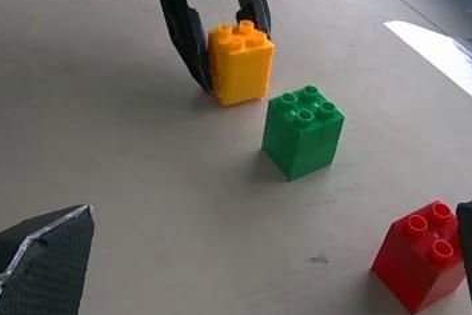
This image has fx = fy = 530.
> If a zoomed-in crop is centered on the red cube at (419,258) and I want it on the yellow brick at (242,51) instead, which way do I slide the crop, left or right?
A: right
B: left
B
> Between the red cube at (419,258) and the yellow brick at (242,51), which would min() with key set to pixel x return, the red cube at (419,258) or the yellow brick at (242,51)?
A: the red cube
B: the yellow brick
B
